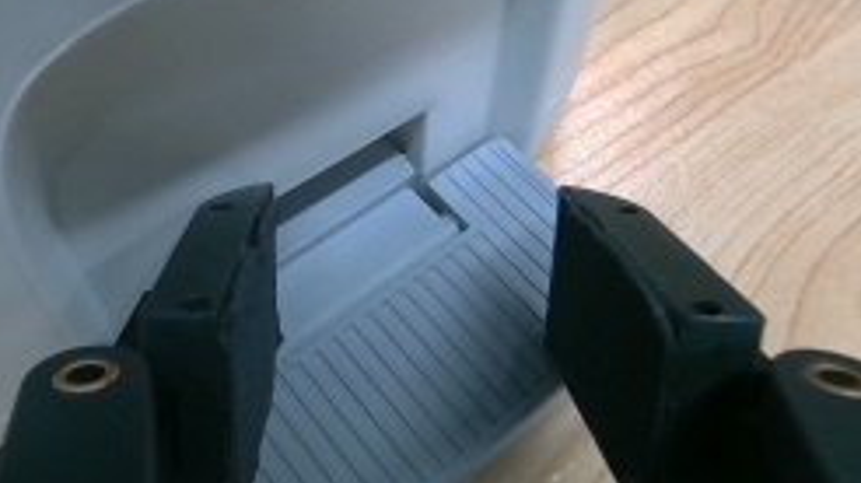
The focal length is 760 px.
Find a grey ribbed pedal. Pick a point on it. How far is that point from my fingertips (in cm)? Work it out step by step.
Where the fingertips would meet: at (408, 257), depth ≈ 11.4 cm
Grey ribbed pedal: at (418, 376), depth ≈ 9.8 cm
Forward = object depth - fingertip depth = 9.8 - 11.4 = -1.6 cm
Right of the fingertips ≈ 0.0 cm
Down from the fingertips ≈ 1.4 cm
Total distance = √(forward² + right² + down²) = √((-1.6)² + 0.0² + 1.4²) = 2.1 cm
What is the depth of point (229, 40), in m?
0.077
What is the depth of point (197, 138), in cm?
8.8
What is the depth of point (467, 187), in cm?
11.5
